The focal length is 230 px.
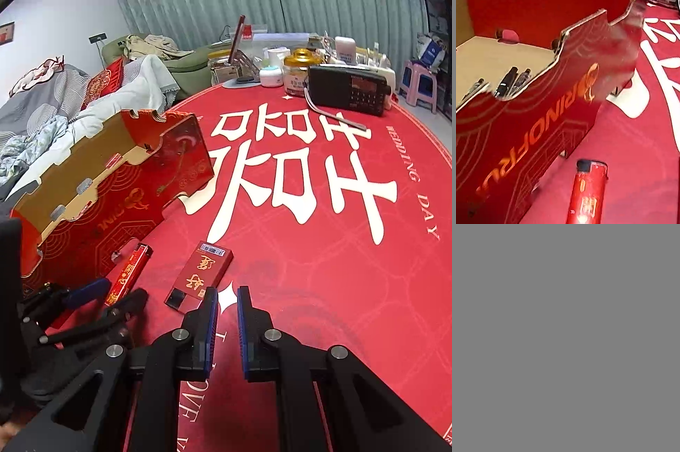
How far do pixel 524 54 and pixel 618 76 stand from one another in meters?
0.124

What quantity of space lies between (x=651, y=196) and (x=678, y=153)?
4.4cm

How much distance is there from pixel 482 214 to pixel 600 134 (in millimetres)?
105

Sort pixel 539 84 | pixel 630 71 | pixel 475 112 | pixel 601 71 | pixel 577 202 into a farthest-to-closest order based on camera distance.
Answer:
pixel 630 71 > pixel 601 71 > pixel 577 202 > pixel 539 84 > pixel 475 112

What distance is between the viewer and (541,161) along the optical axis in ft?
0.389

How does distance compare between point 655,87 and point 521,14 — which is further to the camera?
point 521,14

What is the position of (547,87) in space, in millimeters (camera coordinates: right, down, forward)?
(-9, -11, 98)

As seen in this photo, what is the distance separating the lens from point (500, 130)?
0.082m

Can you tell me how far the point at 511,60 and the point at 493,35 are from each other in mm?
81

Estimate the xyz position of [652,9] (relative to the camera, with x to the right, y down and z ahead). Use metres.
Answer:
(0.159, -0.215, 0.409)

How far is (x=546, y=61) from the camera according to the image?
242mm

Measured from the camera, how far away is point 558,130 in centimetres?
12.3

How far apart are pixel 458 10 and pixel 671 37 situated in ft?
0.978

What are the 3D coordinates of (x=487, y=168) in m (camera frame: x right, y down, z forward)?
(-0.031, 0.020, 0.082)

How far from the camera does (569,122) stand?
0.130 m

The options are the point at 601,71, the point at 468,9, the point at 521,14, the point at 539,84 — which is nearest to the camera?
the point at 539,84

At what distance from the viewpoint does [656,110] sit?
7.39 inches

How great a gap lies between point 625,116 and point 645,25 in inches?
8.85

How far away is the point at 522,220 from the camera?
0.122 meters

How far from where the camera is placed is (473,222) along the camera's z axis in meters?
0.083

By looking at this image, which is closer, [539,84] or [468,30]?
[539,84]

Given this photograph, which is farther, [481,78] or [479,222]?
[481,78]

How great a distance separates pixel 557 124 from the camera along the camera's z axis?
11.9 cm
